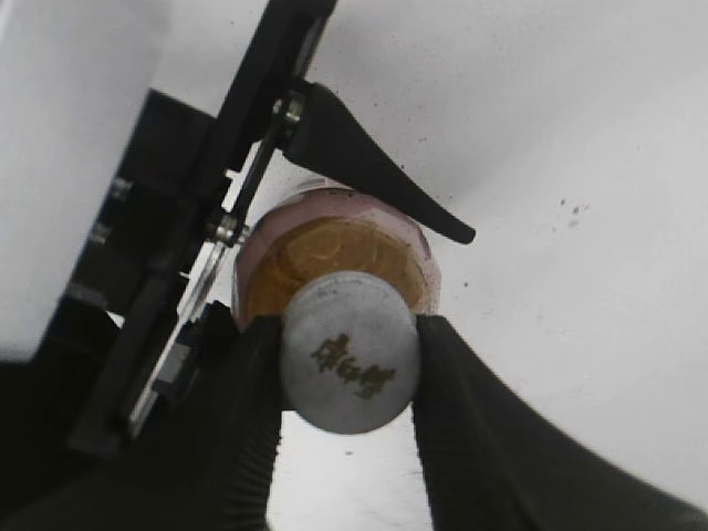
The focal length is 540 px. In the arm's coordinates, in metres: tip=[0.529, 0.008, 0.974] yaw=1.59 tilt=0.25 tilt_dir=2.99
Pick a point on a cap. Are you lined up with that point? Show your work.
Cap: at (351, 366)
Spot straight below the gripper: (351, 359)
Offset right in the picture ≈ -0.001 m
Offset up in the picture ≈ 0.004 m
Picture right, in the arm's axes = (cos(yaw), sin(yaw)) = (cos(1.59), sin(1.59)) = (-0.019, 1.000)
Picture up, in the arm's axes = (-sin(yaw), cos(yaw)) = (-1.000, -0.019)
Move = offset right × picture right + offset up × picture up = -0.001 × (-0.019, 1.000) + 0.004 × (-1.000, -0.019) = (-0.004, -0.001) m
New position = tip + move = (0.529, 0.008) + (-0.004, -0.001) = (0.525, 0.007) m
Distance to move = √((-0.004)² + (-0.001)²) = 0.004 m
Lined up (within 0.02 m)? 0.004 < 0.02, so yes
